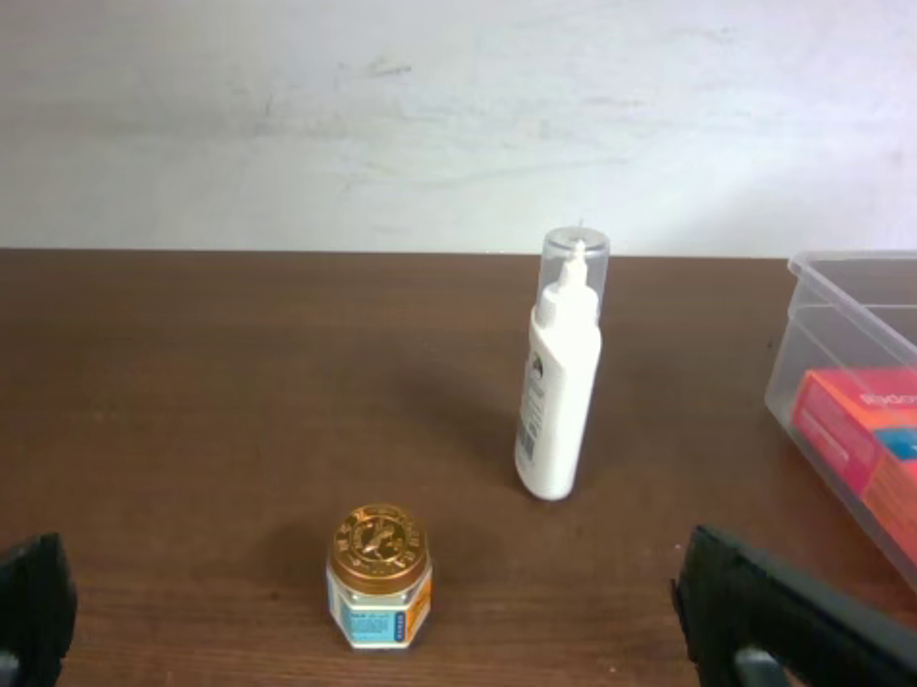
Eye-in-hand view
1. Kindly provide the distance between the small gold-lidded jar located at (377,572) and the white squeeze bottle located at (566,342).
roughly 13.6cm
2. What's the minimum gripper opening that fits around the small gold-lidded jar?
roughly 4.2cm
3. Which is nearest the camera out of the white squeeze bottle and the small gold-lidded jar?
the small gold-lidded jar
